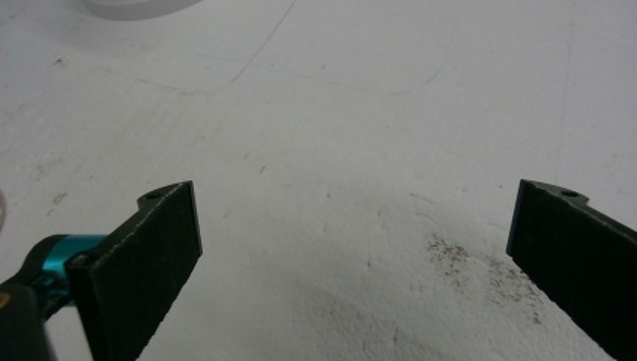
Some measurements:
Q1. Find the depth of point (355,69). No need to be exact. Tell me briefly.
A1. 9 in or so.

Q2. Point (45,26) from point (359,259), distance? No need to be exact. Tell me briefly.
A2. Straight line: 14 in.

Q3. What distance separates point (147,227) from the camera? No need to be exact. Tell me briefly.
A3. Somewhere near 3 in.

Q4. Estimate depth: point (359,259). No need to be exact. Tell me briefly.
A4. It's about 6 in away.

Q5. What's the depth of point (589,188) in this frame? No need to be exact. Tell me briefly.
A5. The depth is 6 in.

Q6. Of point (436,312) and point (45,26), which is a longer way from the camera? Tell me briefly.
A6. Point (45,26) sits farther back.

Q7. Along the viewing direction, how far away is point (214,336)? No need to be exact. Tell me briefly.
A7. 6 in or so.

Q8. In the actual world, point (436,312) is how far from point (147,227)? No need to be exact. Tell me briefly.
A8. Estimated: 5 in.

